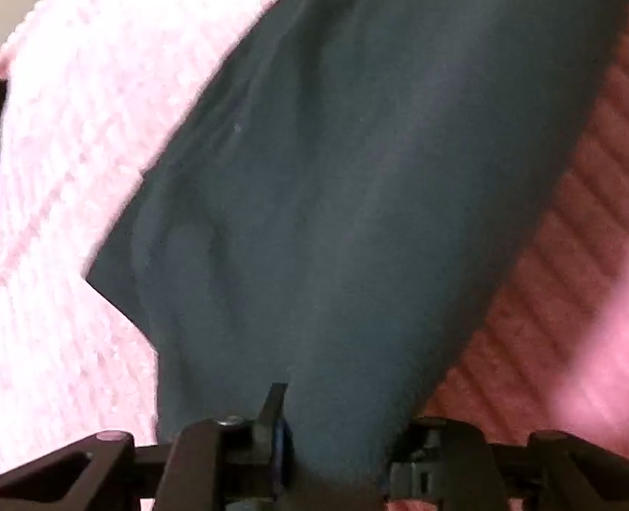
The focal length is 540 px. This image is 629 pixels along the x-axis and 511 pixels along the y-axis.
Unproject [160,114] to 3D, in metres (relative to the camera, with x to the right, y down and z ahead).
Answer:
(-0.110, -0.100, 0.365)

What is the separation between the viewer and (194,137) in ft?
1.030

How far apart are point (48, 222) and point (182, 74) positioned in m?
0.162

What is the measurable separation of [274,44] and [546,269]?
18.7 cm

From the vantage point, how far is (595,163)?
0.701ft

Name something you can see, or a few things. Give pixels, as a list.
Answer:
- garment (401, 152)

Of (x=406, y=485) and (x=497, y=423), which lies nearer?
(x=406, y=485)

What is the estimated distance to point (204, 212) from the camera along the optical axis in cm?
28.7

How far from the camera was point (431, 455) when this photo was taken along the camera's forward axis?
0.096m

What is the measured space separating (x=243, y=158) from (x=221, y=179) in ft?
0.055

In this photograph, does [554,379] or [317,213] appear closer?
[554,379]

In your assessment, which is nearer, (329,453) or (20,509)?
(20,509)

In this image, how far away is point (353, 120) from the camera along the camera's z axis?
9.98 inches

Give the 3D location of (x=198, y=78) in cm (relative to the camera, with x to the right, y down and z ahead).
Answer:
(-8.0, -12.2, 35.5)

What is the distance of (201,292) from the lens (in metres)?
0.270

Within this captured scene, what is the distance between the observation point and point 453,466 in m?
0.085

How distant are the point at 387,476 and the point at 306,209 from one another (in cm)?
16.5

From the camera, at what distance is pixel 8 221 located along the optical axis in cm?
43.1
